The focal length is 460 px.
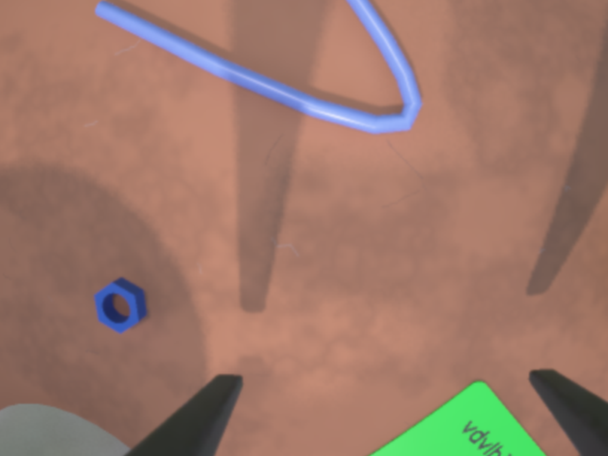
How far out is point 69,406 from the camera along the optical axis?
0.439 ft

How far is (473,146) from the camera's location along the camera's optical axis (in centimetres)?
11.6

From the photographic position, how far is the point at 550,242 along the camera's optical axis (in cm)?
11.9

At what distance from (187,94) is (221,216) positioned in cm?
3.4

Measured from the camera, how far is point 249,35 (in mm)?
115

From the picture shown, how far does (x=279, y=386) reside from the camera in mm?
128

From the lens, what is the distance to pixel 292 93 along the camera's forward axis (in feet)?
0.368

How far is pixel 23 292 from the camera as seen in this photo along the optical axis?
0.423 ft

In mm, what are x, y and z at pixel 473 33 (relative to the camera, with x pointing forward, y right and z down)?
(112, 45, -53)

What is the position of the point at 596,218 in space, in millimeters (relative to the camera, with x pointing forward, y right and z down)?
(117, 86, -1)

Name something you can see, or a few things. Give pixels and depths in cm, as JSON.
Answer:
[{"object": "nut", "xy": [112, 312], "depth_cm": 12.5}]

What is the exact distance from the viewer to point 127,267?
4.94 inches
